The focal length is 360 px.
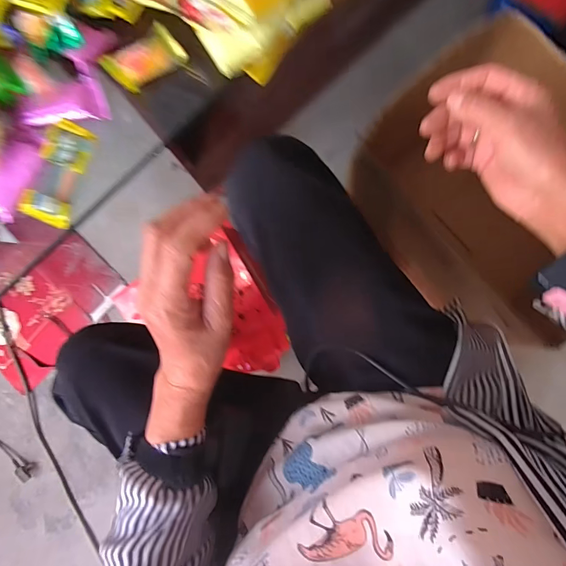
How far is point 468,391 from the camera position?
346 mm

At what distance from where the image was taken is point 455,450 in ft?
0.739

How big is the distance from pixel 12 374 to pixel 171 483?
85.9 cm

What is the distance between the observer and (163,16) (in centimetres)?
36.3

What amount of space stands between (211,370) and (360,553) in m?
0.159

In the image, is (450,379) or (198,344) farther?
(450,379)

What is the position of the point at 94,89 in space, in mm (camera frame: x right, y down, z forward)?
(-182, -181, 374)

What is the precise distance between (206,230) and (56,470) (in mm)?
929

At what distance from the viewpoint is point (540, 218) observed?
0.284 metres

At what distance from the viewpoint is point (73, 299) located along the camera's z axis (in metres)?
0.869

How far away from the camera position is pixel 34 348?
2.885ft

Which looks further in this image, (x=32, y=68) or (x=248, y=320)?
(x=248, y=320)

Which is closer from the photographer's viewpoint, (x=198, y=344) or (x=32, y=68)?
(x=198, y=344)

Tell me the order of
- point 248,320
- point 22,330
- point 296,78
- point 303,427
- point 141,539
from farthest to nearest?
1. point 22,330
2. point 296,78
3. point 248,320
4. point 303,427
5. point 141,539

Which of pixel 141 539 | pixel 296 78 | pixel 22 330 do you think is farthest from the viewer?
pixel 22 330

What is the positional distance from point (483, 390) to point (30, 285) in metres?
0.985

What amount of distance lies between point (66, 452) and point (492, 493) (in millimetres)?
997

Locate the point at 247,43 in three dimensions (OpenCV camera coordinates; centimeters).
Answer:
(-3.1, -20.5, 34.1)

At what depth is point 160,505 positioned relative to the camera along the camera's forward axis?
0.262 m

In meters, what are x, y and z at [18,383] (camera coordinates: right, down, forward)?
(-0.653, 0.259, 0.869)

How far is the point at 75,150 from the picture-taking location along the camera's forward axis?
0.370 meters

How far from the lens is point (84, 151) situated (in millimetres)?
372

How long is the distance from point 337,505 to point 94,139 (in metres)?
0.396
